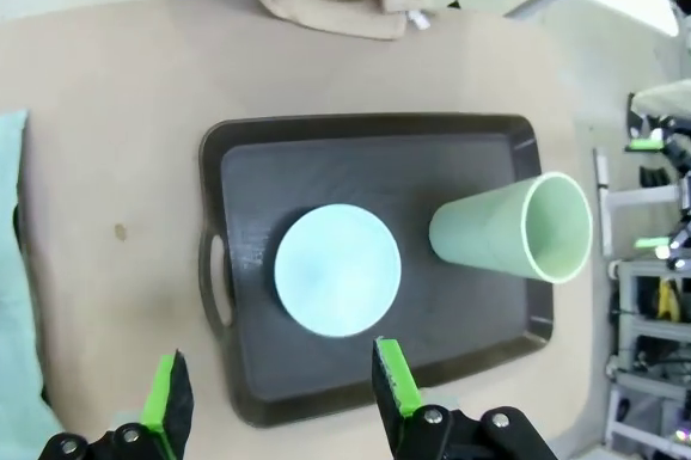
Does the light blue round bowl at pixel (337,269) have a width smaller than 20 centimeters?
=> Yep.
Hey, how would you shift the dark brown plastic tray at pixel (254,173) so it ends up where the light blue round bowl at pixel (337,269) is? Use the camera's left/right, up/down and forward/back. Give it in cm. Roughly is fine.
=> 8 centimeters to the right, 9 centimeters down and 4 centimeters back.
